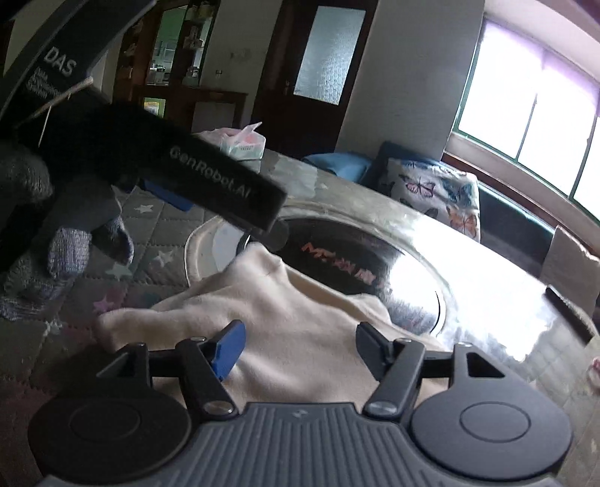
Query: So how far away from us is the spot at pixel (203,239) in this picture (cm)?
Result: 27.7 centimeters.
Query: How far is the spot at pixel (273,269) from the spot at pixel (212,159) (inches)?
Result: 5.4 inches.
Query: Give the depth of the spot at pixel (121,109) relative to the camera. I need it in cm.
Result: 8.0 centimeters.
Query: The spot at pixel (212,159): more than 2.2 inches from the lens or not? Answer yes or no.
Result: Yes.
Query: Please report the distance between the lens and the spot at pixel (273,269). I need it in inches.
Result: 8.7 inches.
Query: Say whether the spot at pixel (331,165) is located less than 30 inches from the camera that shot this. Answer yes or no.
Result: No.
